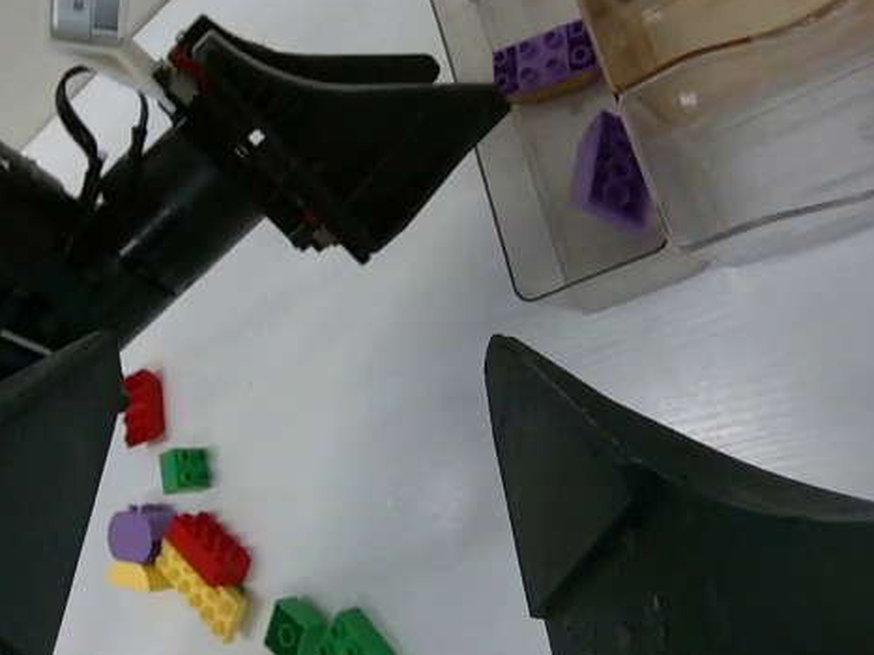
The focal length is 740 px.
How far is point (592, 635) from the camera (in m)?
0.089
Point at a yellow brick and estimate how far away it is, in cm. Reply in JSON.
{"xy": [219, 603], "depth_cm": 51.8}
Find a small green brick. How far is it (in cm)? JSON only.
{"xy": [298, 627], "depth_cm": 46.5}
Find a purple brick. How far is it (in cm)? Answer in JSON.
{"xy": [605, 182], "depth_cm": 37.7}
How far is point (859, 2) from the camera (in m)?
0.294
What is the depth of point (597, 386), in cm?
38.1
